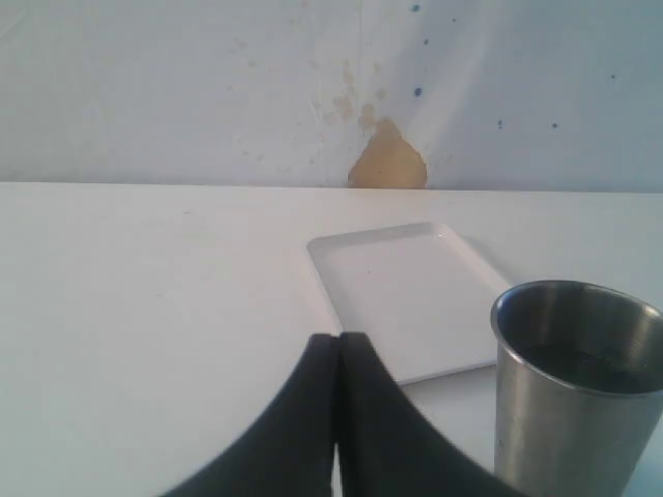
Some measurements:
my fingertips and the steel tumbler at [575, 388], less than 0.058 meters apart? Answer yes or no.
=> no
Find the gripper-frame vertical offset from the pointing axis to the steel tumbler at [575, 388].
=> down 0.068 meters
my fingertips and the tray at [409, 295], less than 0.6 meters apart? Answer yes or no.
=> yes
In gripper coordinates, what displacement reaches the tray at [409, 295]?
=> right 0.078 meters / down 0.174 meters / forward 0.354 meters
